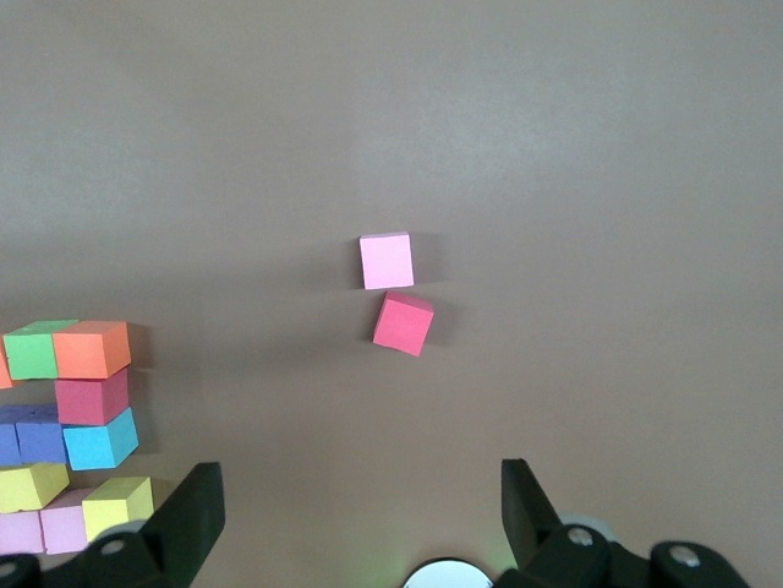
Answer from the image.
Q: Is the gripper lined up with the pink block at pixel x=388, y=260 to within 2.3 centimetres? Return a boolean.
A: false
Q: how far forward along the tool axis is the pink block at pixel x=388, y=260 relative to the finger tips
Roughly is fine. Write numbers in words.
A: forty-one centimetres
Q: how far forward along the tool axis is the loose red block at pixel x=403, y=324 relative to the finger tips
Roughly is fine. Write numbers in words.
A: forty-two centimetres
